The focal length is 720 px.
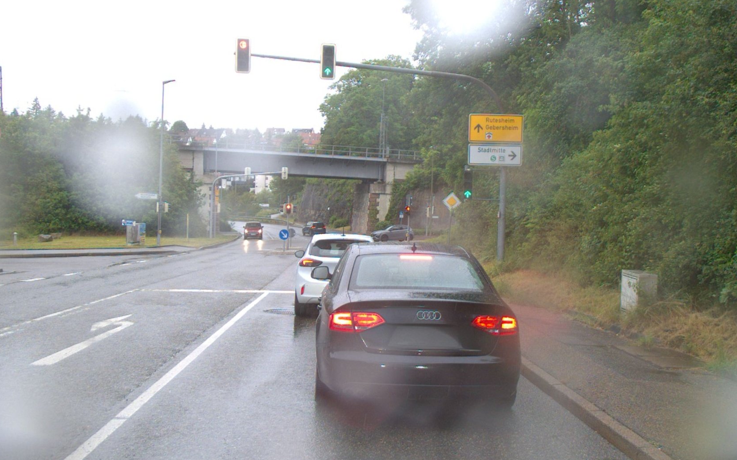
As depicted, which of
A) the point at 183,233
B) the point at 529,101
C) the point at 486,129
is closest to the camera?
the point at 486,129

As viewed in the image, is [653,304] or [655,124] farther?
[655,124]

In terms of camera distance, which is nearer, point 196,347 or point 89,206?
point 196,347

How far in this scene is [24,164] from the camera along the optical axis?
5903cm

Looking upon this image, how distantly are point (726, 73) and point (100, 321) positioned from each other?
10407mm

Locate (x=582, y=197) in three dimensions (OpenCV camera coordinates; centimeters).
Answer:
(510, -74, 1716)

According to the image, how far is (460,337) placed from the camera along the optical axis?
18.1ft

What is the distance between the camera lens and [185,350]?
29.3 ft

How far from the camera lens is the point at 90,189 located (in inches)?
2377

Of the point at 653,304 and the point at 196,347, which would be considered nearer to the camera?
the point at 196,347

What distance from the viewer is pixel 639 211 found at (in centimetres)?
1275

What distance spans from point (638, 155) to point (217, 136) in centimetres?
5987

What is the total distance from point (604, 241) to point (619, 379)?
8439 mm

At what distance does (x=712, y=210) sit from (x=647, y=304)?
64.8 inches

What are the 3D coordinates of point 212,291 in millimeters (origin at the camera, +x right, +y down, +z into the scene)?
(-3772, 1428, 17348)

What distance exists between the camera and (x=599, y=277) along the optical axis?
14304 millimetres

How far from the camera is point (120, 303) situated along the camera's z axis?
1439cm

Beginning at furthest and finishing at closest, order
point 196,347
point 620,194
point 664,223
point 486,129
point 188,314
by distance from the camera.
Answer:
1. point 486,129
2. point 620,194
3. point 188,314
4. point 664,223
5. point 196,347

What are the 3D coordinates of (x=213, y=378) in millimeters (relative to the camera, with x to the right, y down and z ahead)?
(-1592, 1458, 7371)

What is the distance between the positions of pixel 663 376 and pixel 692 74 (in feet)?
19.9

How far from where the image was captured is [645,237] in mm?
12559

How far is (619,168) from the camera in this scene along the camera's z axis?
45.6ft

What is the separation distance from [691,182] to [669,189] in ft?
2.66
